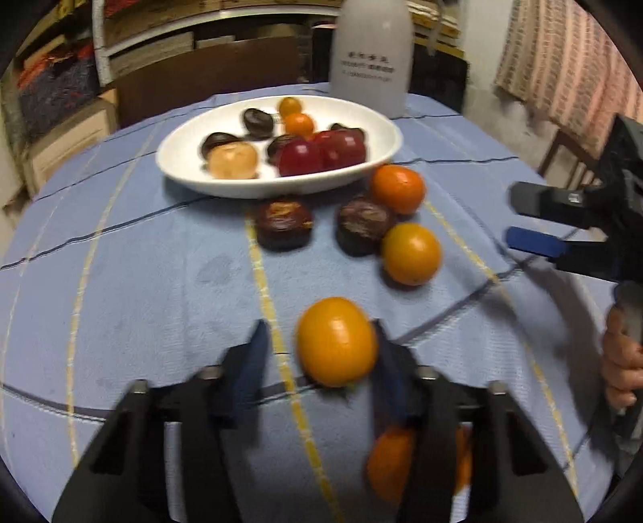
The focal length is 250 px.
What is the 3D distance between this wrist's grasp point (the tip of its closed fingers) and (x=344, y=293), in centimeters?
2.8

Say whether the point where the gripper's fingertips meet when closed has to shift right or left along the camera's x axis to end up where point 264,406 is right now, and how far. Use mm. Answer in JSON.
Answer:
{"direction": "left", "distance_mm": 26}

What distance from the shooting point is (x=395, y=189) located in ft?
0.55

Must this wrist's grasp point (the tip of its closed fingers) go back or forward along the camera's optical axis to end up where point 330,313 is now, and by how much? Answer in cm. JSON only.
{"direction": "back", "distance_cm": 2.8}

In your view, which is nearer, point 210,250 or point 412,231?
point 412,231

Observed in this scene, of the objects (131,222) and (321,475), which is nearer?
(321,475)

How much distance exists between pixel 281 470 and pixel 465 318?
0.14 meters

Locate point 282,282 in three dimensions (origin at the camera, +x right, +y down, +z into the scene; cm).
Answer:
(-2.1, 1.1, 14.8)

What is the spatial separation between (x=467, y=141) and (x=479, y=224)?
238 millimetres

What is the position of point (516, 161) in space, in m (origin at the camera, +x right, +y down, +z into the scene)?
(0.342, -0.178, 0.295)

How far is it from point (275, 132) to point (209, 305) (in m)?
0.24

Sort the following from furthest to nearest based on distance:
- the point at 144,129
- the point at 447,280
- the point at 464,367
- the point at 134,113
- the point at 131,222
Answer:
1. the point at 134,113
2. the point at 144,129
3. the point at 131,222
4. the point at 447,280
5. the point at 464,367

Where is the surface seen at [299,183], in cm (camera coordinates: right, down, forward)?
(-1.2, -5.3, 15.6)

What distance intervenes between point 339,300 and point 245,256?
0.08m

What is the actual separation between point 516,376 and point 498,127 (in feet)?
5.24

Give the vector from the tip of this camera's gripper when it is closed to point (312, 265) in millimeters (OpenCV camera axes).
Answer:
(-3, -35, 26)

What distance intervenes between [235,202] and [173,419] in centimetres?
16.9

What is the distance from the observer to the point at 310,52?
79.7 cm

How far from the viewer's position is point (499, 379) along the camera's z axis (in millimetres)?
107

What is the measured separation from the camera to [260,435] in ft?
0.31

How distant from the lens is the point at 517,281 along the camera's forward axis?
15.2 cm

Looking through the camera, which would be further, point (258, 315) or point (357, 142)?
point (357, 142)

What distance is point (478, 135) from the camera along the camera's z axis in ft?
1.12

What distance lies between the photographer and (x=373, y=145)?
245 mm

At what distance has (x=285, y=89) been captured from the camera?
0.45 metres

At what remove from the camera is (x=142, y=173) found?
23.3cm

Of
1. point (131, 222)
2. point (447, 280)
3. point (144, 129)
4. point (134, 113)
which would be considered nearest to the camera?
point (447, 280)
